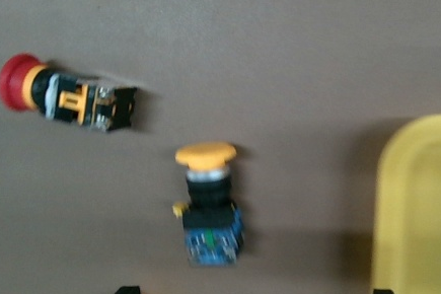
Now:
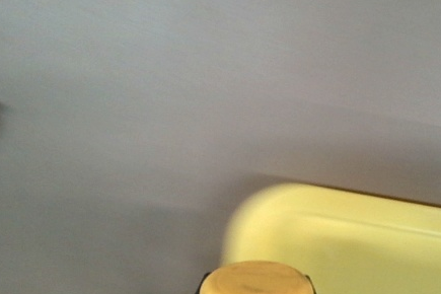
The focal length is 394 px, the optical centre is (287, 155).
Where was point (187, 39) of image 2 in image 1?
[306, 9]
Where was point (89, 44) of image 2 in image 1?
[222, 29]
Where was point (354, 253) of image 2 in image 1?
out of view
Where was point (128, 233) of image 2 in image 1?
[274, 190]
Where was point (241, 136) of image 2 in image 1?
[365, 87]
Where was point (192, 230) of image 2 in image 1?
[330, 178]
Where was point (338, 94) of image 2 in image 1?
out of view
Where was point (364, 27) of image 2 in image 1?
out of view
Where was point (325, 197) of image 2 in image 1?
out of view
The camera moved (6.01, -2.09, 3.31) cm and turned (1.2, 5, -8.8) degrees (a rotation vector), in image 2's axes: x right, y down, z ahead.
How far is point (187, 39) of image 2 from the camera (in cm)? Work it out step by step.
Match in image 1: (306, 9)
Lens distortion: small
Corrected for the turn = (306, 9) rotated by (-1.2, -5, 8.8) degrees = (293, 21)
Disparity in x = 293 - 187 = 106 px
Pixels from centre = 293 - 287 = 6 px
Depth = (focal length × move right - pixels from centre × move ahead) / disparity = (394 × 6.01 - 6 × 3.31) / 106 = (2367.94 - 19.86) / 106 = 2348.08 / 106 = 22.2 cm
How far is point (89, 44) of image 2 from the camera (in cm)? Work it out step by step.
Match in image 1: (222, 29)
Lens distortion: small
Corrected for the turn = (222, 29) rotated by (-1.2, -5, 8.8) degrees = (207, 25)
Disparity in x = 207 - 89 = 118 px
Pixels from centre = 207 - 287 = -80 px
Depth = (focal length × move right - pixels from centre × move ahead) / disparity = (394 × 6.01 - (-80) × 3.31) / 118 = (2367.94 - (-264.8)) / 118 = 2632.74 / 118 = 22.3 cm
